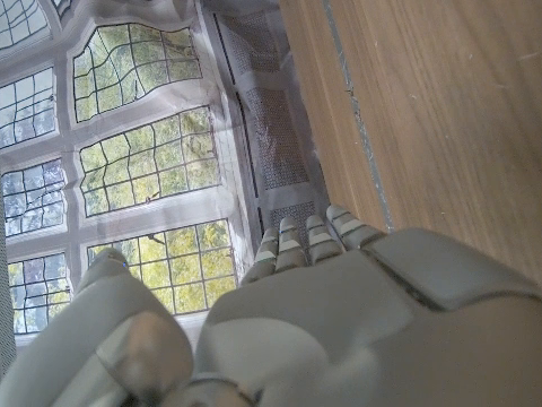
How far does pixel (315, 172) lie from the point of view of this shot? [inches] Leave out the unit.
22.1
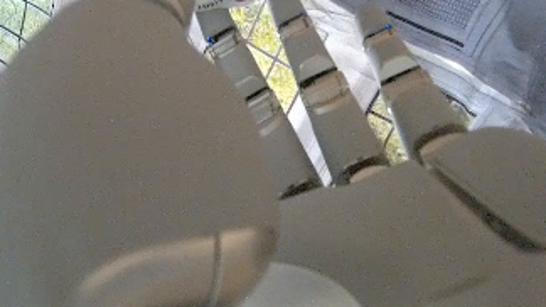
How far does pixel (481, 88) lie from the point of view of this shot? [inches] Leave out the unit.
22.4
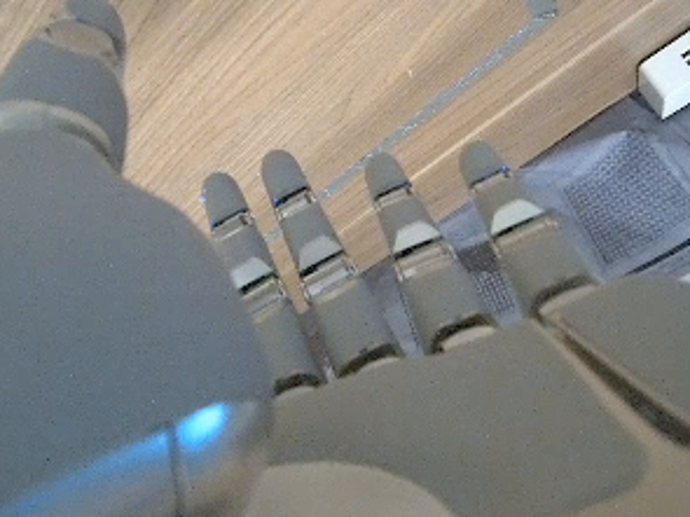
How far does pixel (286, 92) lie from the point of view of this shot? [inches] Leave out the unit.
13.9
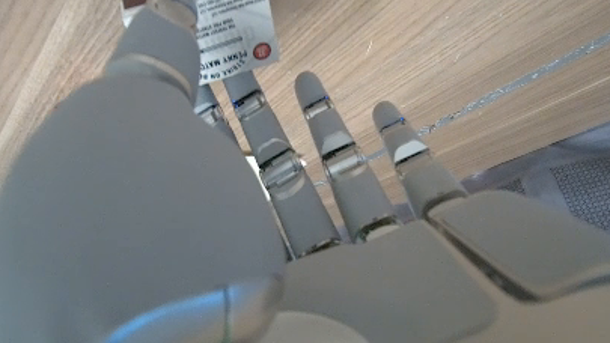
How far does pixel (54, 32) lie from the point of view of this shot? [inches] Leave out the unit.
7.0
